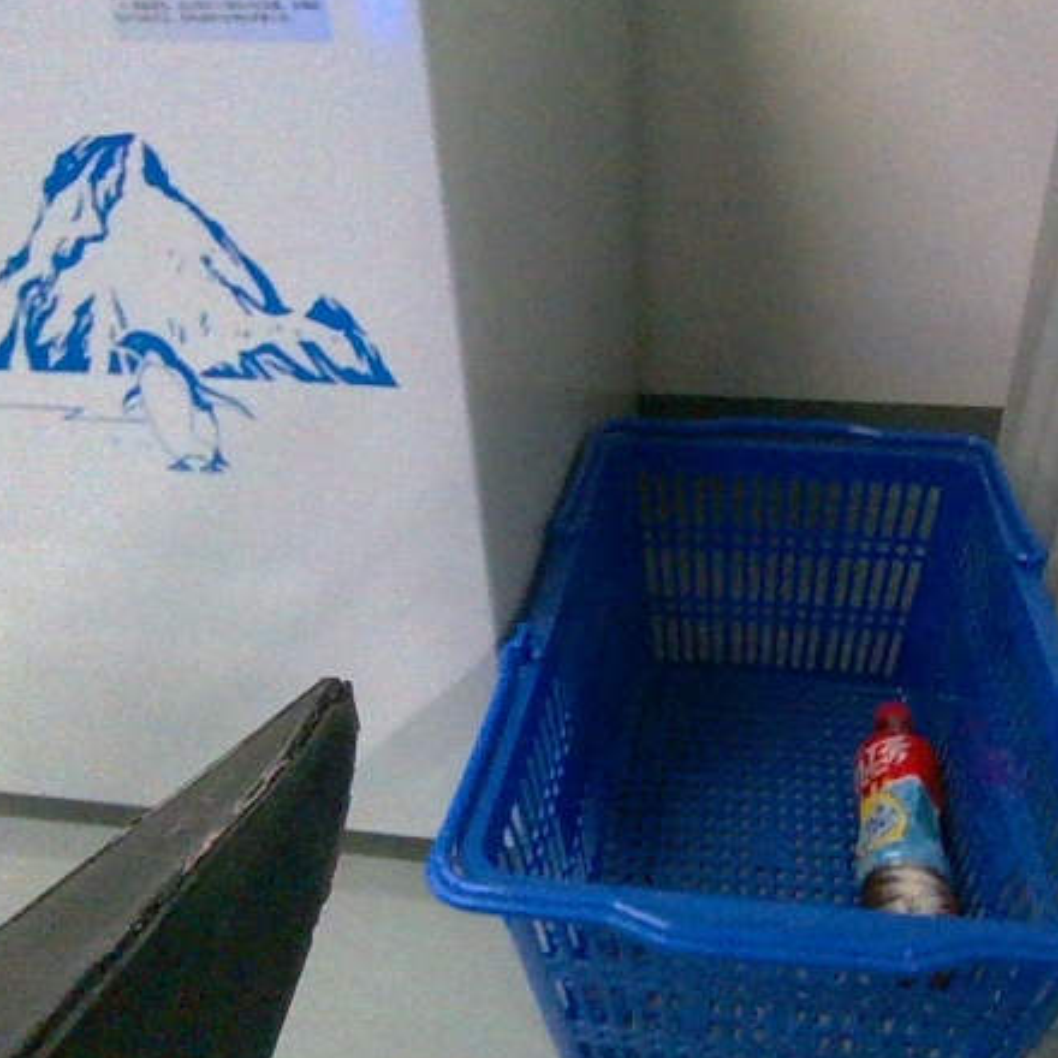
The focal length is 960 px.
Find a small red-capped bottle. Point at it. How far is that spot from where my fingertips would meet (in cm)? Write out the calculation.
Where the fingertips would meet: at (737, 717), depth ≈ 10.0 cm
Small red-capped bottle: at (898, 811), depth ≈ 70.0 cm
Ahead = object depth - fingertip depth = 70.0 - 10.0 = 60.0 cm
Right of the fingertips ≈ 16.5 cm
Down from the fingertips ≈ 20.4 cm
Straight-line distance = √(ahead² + right² + down²) = √(60.0² + 16.5² + 20.4²) = 65.5 cm
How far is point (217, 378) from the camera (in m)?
0.488
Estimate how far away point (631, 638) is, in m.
0.809
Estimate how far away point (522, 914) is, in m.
0.440
